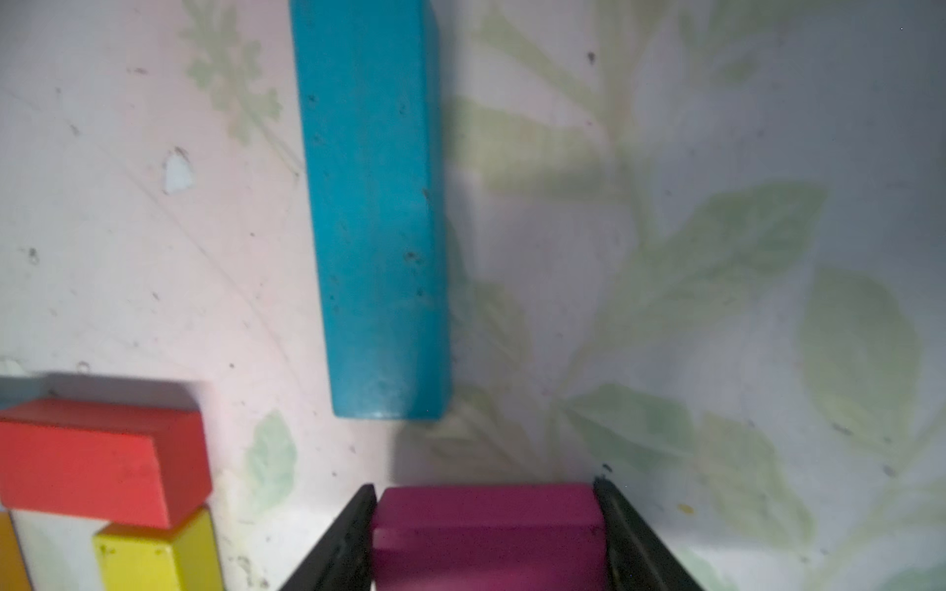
Advance the TCP 3.8 cm along its approach direction: would it remain short of the long teal block at (366,44)?
No.
Say how the jaws should travel, in their own frame, to arrive at the short rectangular block at (96,460).
Left by 11.1 cm; up by 0.6 cm; forward by 0.4 cm.
The magenta block at (455,538) — depth?
About 8.0 cm.
